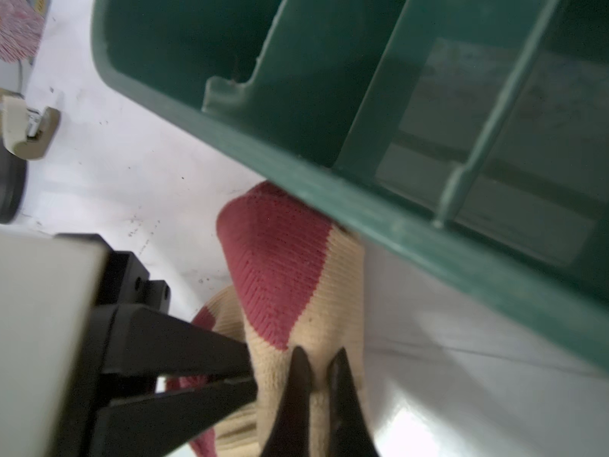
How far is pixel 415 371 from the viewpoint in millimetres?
109

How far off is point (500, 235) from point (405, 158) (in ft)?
0.154

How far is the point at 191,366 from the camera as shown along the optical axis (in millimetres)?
97

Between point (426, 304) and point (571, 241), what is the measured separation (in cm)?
5.3

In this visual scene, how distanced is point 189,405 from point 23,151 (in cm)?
39.0

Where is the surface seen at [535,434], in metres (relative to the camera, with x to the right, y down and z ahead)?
(0.081, 0.067, 0.089)

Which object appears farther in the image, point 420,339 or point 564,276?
point 420,339

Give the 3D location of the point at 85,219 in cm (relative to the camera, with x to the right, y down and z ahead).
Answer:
(-21.4, -0.8, 26.1)

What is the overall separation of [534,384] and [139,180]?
0.884 ft

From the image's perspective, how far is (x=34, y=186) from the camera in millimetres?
337

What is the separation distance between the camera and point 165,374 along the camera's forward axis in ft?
0.310

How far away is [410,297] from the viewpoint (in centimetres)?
11.1

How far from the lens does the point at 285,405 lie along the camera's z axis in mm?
69

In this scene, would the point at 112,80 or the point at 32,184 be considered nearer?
the point at 112,80

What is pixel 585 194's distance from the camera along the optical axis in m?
0.082

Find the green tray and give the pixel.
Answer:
(354, 202)

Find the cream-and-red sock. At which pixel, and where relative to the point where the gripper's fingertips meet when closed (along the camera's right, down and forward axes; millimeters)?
(276,268), offset (-13, -34, -12)

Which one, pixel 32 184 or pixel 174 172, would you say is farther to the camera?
pixel 32 184

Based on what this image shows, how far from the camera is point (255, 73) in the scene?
72 millimetres
